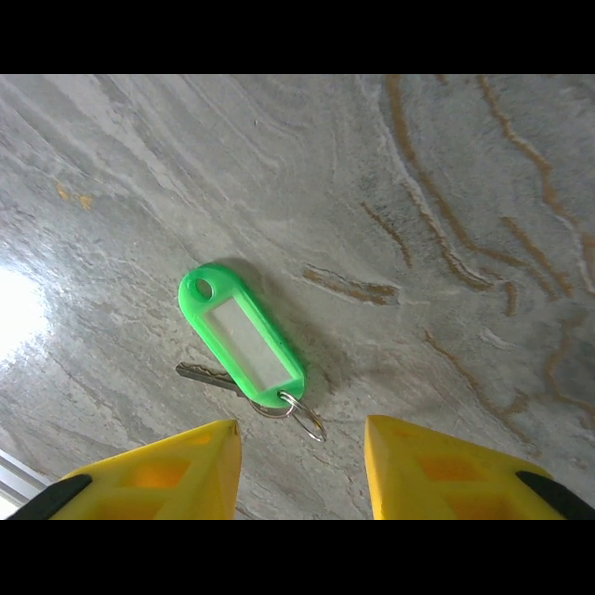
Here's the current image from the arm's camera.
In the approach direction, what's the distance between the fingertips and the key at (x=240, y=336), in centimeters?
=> 2.1 cm.
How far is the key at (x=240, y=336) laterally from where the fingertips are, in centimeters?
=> 1.8 cm left.
